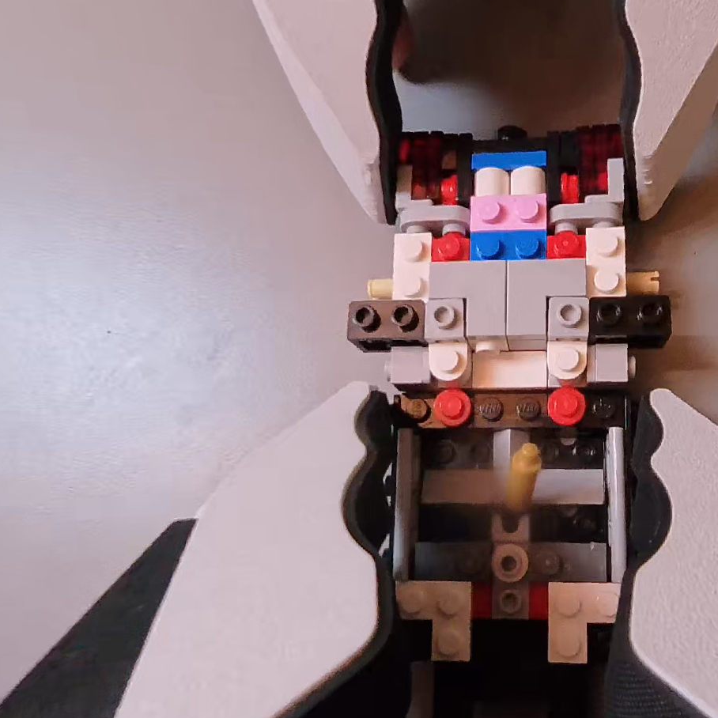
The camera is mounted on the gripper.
* **the point at (2, 213) camera distance:** 19.8 cm.
* **farther object (the point at (546, 219) | the point at (239, 105)):** The point at (239, 105).
* **viewer distance to the point at (15, 353):** 18.7 cm.
* **distant one of the point at (262, 319), the point at (1, 228):** The point at (1, 228).
* **viewer distance to the point at (201, 486):** 16.3 cm.
